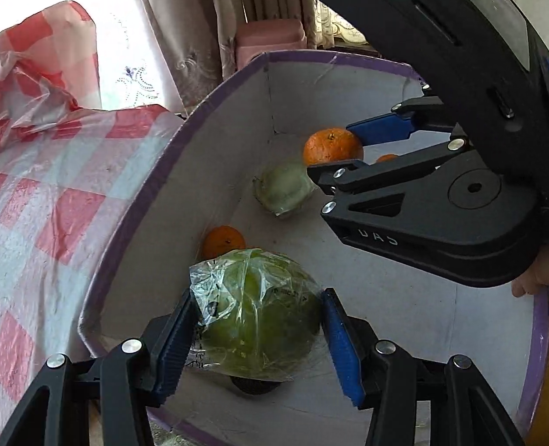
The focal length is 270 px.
Question: How far does the camera sit from the point at column 61, row 191, in cm?
Answer: The distance from the camera to the point at column 61, row 191 comes out to 17.0 cm.

Question: Say whether the point at column 117, row 166 sits closer to the lens than the point at column 217, row 333 does. (Y/N)
Answer: N

Question: What's the 3D distance the point at column 292, row 396 to the point at column 217, row 333, in cm?
Answer: The straight-line distance between the point at column 292, row 396 and the point at column 217, row 333 is 13.1 cm.

Question: Give an estimate of the distance between the point at column 79, row 207 and the point at column 432, row 155. Answer in cm.
Answer: As the crow flies, the point at column 79, row 207 to the point at column 432, row 155 is 21.2 cm.

Question: What's the camera's distance to the point at column 277, row 16, in cm?
Answer: The distance from the camera to the point at column 277, row 16 comes out to 110.7 cm.

Question: Need to know if the point at column 292, row 396 is further from the camera than the point at column 432, row 155. (Y/N)
Answer: Y

Question: Find the depth of the point at column 79, row 207. Answer in cm.
Answer: The distance from the camera to the point at column 79, row 207 comes out to 15.8 cm.

Question: In the actual world, the point at column 61, row 191 is how far from the point at column 277, row 16, in cm?
Answer: From the point at column 61, row 191 to the point at column 277, row 16 it is 141.7 cm.

